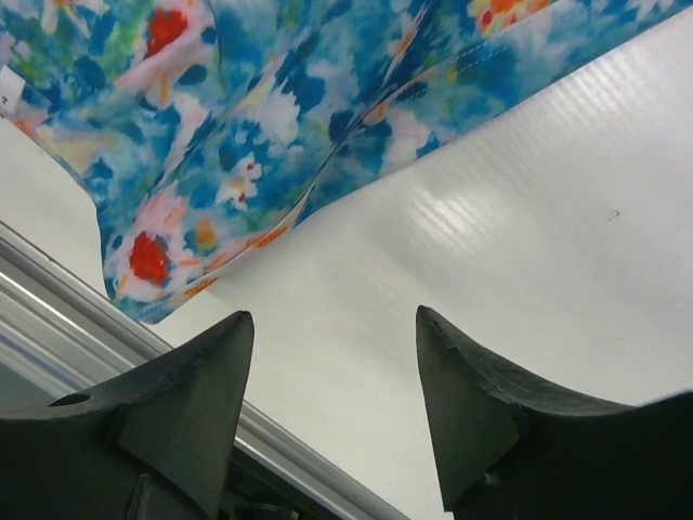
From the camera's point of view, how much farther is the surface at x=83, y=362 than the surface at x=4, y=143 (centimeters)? 8.2
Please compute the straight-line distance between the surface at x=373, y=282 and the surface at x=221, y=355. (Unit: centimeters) 11.5
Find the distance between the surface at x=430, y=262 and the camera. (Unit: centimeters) 20.4
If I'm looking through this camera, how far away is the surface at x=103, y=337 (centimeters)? 28.5
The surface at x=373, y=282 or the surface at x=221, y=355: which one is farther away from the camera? surface at x=373, y=282
